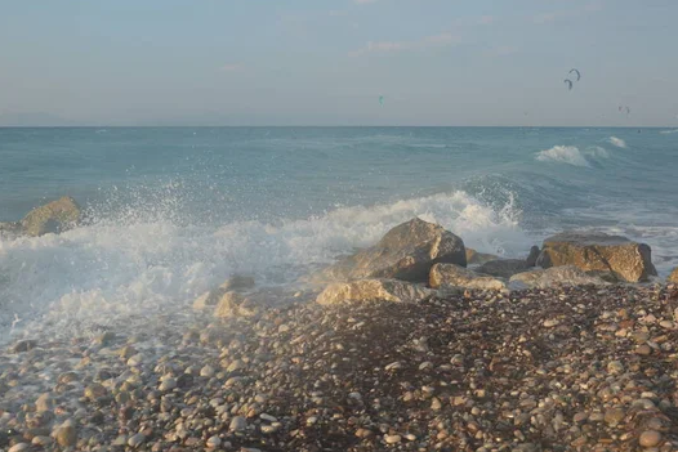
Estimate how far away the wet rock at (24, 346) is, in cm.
702.9
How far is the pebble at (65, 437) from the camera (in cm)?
493.0
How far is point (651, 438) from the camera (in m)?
4.03
